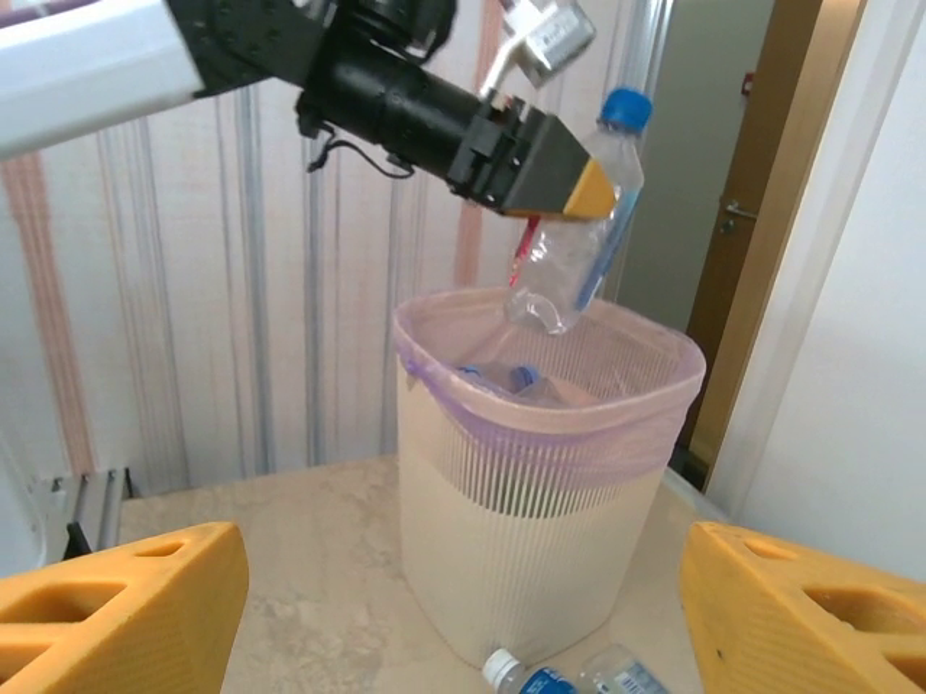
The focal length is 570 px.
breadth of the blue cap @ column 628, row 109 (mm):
30
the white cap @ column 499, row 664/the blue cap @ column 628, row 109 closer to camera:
blue cap
